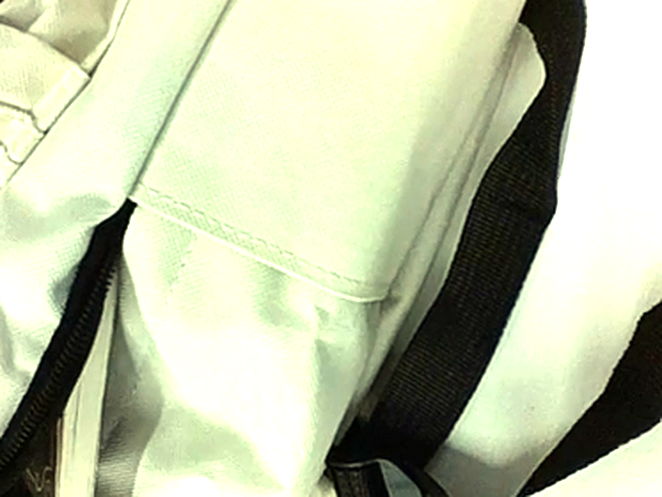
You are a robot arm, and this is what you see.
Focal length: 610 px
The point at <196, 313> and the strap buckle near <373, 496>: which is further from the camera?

The strap buckle near <373, 496>

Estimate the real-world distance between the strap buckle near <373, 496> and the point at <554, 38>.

6.3 in

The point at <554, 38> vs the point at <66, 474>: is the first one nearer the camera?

No

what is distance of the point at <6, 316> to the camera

5.3 in

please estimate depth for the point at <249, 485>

6.7 in

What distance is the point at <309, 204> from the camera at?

5.9 in

